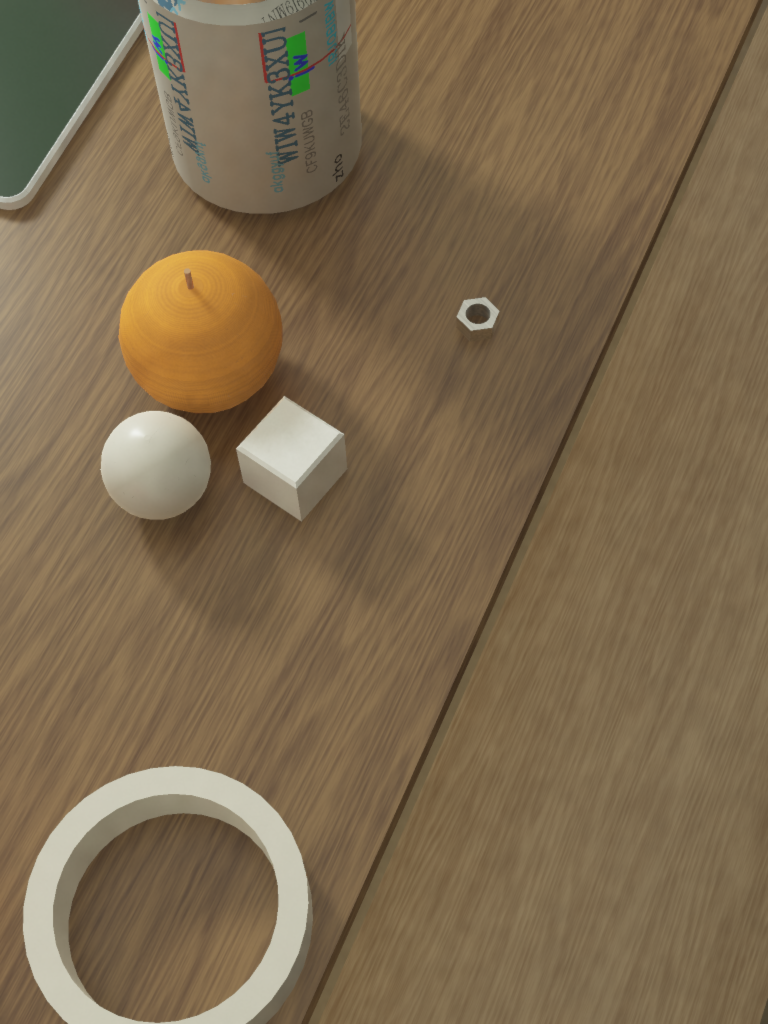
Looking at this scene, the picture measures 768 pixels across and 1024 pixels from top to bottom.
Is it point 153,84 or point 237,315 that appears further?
point 153,84

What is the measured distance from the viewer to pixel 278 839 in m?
0.489

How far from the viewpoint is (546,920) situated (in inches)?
44.51

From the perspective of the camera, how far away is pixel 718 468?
1.319 metres

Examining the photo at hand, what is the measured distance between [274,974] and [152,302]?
25.4 cm

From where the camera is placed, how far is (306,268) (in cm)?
63.3

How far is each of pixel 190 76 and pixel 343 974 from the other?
2.500 feet

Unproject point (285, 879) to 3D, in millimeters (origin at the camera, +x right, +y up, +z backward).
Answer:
(-33, -124, -483)

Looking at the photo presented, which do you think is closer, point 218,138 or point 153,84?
point 218,138

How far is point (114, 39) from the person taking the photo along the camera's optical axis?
0.690 metres

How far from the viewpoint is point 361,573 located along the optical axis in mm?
563

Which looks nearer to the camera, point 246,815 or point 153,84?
point 246,815

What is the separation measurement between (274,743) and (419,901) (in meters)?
0.653

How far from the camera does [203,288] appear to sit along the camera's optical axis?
55.4 centimetres

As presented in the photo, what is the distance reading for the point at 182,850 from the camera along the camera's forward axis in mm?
513

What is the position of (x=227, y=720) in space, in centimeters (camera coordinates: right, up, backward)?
(-5.9, -7.8, -53.5)

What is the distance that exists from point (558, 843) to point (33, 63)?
745 mm
